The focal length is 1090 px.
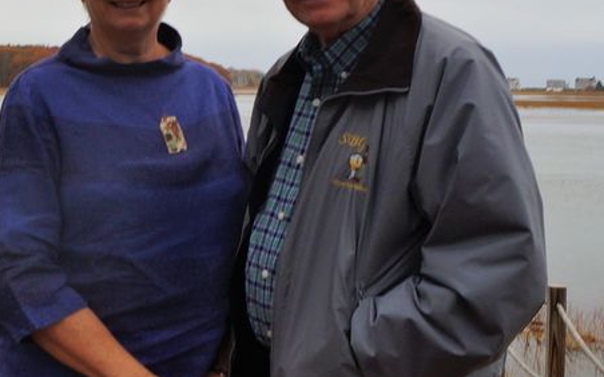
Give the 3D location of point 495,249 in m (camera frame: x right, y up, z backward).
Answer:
(0.39, -0.12, -2.20)

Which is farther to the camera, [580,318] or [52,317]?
[580,318]

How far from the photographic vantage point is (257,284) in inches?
102

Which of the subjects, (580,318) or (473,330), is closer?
(473,330)

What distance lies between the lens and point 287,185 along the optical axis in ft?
8.47

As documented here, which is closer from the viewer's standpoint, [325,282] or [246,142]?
[325,282]

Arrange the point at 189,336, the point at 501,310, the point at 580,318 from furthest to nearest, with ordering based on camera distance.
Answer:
the point at 580,318 > the point at 189,336 > the point at 501,310

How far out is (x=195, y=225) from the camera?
103 inches

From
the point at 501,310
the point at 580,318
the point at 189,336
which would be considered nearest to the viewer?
the point at 501,310

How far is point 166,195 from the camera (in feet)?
8.37

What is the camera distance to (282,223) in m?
2.54

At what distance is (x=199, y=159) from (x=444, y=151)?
66 cm

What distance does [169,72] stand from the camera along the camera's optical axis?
2.68 metres

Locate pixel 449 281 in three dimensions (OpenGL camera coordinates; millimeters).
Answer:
(301, -189, -2209)

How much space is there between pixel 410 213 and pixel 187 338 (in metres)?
0.68

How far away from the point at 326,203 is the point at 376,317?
274 millimetres

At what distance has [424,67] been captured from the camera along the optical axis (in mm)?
2325

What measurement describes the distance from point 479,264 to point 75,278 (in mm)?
916

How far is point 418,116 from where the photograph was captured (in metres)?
2.29

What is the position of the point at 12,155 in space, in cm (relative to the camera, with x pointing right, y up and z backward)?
(-64, 7, -243)

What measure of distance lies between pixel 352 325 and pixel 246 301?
0.45 metres

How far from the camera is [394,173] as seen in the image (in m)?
2.28

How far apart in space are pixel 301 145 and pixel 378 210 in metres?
0.36
